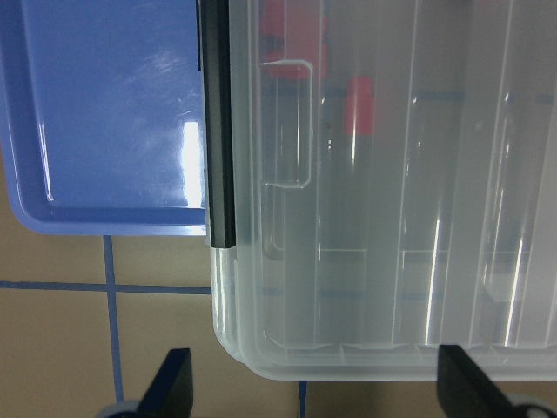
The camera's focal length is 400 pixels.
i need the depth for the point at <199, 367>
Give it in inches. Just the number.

20.6

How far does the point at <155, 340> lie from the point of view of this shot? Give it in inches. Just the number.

20.2

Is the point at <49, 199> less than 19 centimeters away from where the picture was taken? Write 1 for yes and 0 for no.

0

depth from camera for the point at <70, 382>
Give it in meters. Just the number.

0.529

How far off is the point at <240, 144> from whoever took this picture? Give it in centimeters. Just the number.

28.0

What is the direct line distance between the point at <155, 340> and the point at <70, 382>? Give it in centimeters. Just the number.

13.4

